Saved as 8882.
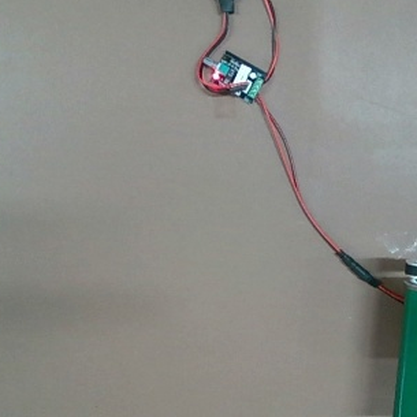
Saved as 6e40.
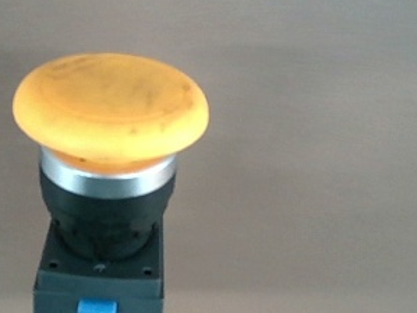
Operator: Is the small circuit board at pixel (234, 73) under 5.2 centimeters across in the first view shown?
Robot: yes
